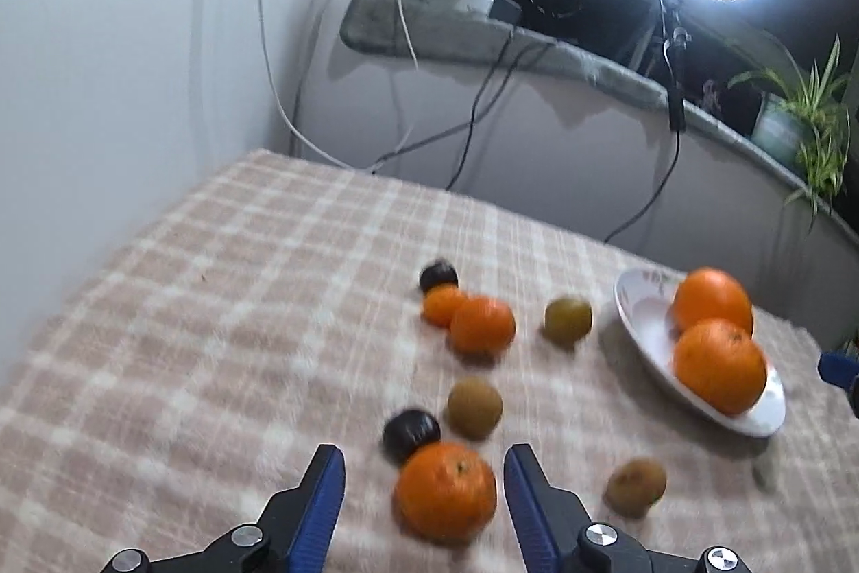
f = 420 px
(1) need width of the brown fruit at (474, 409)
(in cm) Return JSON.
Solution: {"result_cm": 2.6}
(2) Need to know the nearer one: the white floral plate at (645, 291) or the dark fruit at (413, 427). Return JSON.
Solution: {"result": "dark fruit"}
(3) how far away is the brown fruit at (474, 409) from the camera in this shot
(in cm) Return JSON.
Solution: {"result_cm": 19.2}
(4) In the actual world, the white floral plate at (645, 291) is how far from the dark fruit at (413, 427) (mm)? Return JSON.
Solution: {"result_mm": 253}
